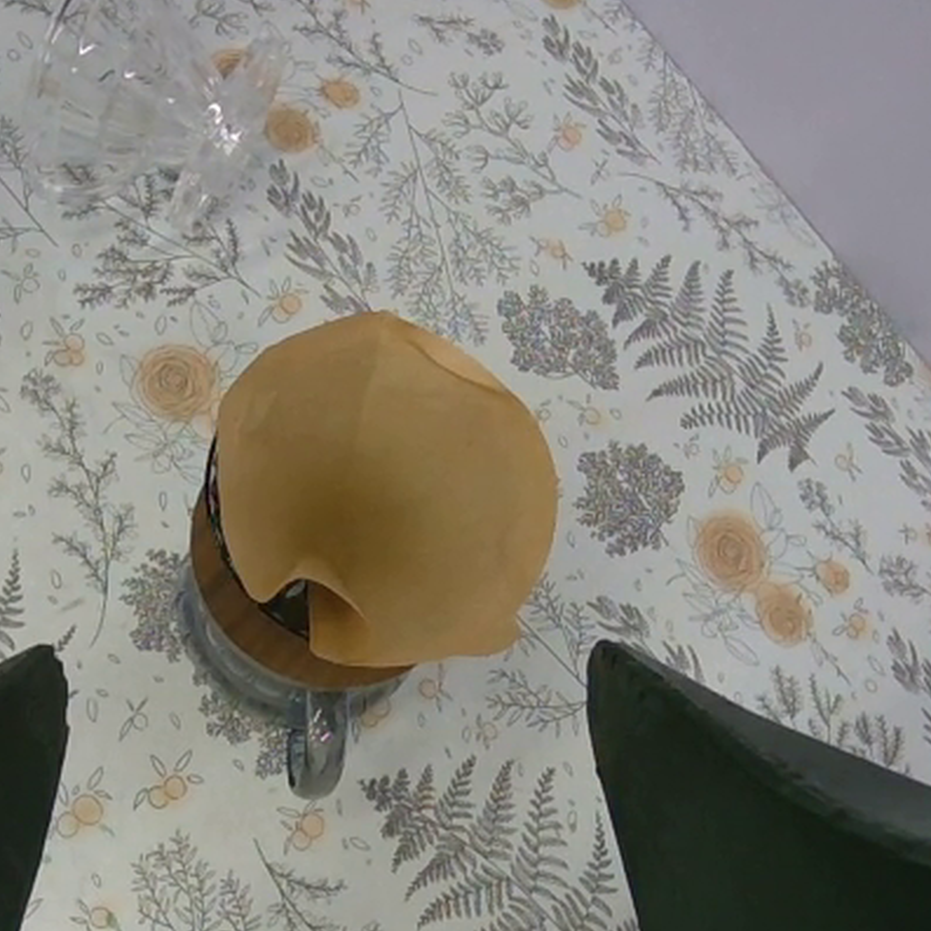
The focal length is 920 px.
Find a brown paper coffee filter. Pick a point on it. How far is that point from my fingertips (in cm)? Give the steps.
Where the fingertips would meet: at (321, 671), depth: about 14.9 cm
Brown paper coffee filter: at (388, 477), depth: about 29.3 cm
Ahead = object depth - fingertip depth = 29.3 - 14.9 = 14.4 cm
Right of the fingertips: about 1.9 cm
Down from the fingertips: about -4.3 cm
Straight-line distance = sqrt(ahead^2 + right^2 + down^2) = sqrt(14.4^2 + 1.9^2 + (-4.3)^2) = 15.1 cm
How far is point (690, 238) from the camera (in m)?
0.515
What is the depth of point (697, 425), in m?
0.482
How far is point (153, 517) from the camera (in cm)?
41.9
